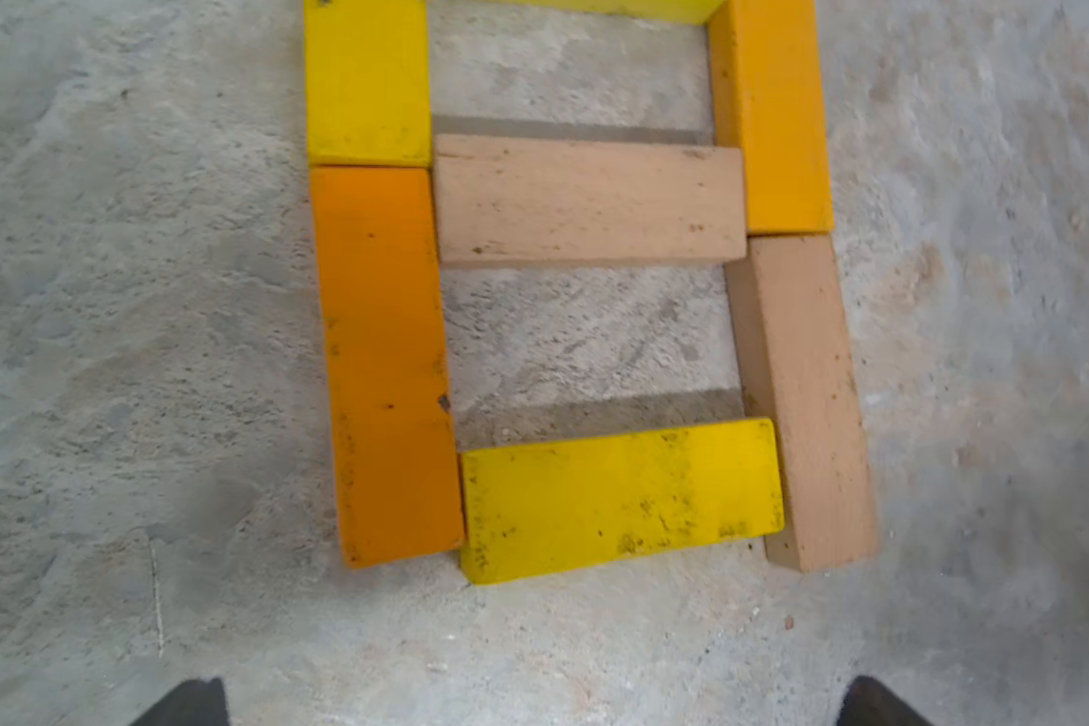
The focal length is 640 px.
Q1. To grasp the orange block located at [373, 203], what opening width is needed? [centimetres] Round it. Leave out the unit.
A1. 3

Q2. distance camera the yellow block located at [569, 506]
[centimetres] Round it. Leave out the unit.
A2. 16

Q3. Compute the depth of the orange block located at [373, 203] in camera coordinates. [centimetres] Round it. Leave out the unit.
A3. 15

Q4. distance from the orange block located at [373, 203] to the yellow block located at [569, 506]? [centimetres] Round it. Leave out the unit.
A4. 8

